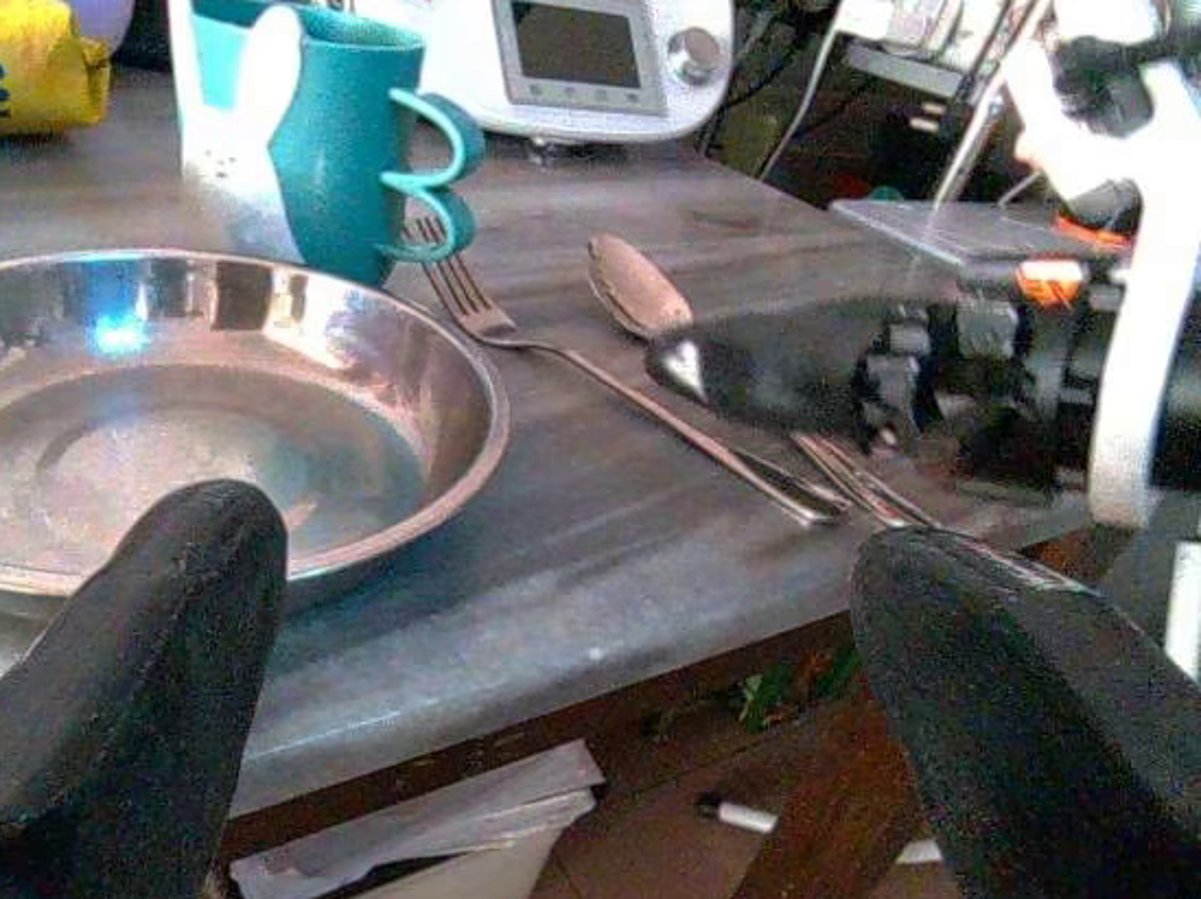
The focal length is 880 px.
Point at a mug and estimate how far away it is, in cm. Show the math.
Position in the image: (298, 106)
Edges: (181, 115), (472, 168)
Apparent span = √((472 − 181)² + (168 − 115)²) = 296 px
Real span ≈ 9.2 cm
Distance from the camera = focal length × real span / apparent span = 880 × 9.2 / 296 = 27.4 cm
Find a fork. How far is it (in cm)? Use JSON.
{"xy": [480, 316], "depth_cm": 33.3}
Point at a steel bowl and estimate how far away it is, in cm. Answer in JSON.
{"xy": [3, 412], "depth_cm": 22.2}
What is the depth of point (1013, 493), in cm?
20.8
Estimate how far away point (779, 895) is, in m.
0.613
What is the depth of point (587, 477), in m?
0.257
